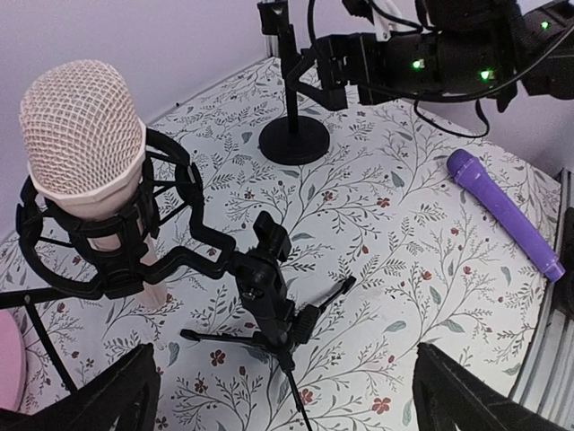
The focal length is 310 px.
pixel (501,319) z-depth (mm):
275
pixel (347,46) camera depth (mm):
225
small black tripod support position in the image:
(268,296)
